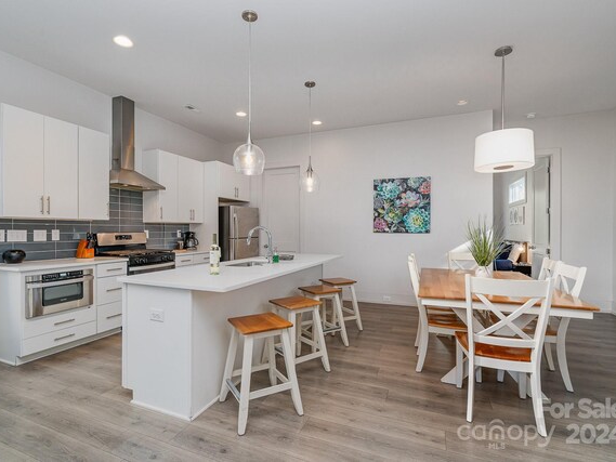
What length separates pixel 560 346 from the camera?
91.9 inches

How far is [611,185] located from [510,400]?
13.3 feet

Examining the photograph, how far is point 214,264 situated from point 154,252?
2.06 meters

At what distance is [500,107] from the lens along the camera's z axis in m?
4.29

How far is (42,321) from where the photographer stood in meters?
2.75

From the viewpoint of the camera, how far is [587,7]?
230cm

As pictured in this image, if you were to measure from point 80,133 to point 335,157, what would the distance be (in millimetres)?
3470

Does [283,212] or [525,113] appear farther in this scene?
[283,212]

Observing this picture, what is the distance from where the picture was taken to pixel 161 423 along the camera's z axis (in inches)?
73.9

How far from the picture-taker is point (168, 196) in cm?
435

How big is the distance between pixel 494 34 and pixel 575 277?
2040 millimetres

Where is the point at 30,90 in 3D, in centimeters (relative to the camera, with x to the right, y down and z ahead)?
(-277, -141, 310)

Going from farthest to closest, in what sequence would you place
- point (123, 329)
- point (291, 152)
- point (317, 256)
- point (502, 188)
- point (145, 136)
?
point (502, 188) > point (291, 152) > point (145, 136) > point (317, 256) > point (123, 329)

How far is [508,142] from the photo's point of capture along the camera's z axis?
98.3 inches

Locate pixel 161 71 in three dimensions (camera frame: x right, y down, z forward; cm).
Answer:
(-152, -165, 325)

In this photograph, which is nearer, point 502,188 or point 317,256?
point 317,256

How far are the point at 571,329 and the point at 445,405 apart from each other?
2.66m

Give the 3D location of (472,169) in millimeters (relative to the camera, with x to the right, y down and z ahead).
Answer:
(2296, -864, 4460)

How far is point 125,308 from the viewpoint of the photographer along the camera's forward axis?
207 cm

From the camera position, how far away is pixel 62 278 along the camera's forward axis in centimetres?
287

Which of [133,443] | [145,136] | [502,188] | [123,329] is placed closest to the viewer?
[133,443]

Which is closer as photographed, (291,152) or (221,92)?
(221,92)

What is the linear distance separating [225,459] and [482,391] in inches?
71.5
